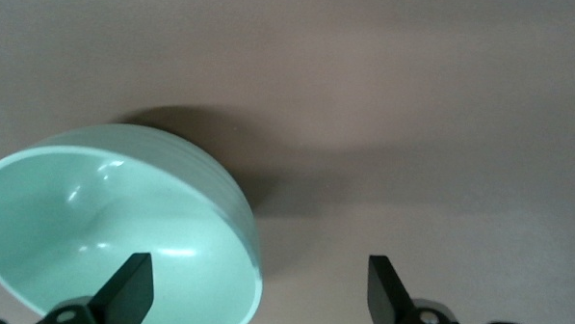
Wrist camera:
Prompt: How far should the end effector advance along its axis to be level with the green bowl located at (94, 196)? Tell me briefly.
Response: About 56mm along the axis.

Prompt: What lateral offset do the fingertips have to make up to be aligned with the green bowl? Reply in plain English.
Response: 102mm to the left to line up with the green bowl.

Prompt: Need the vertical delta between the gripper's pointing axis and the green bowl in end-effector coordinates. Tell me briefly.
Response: Target offset 14mm up.

